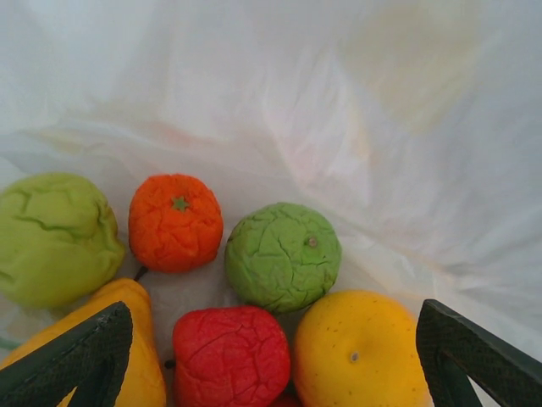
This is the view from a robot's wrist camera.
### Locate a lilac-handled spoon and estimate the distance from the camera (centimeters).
Not in view.

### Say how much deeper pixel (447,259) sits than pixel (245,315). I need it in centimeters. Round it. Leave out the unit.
13

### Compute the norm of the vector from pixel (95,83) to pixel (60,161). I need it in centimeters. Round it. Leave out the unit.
8

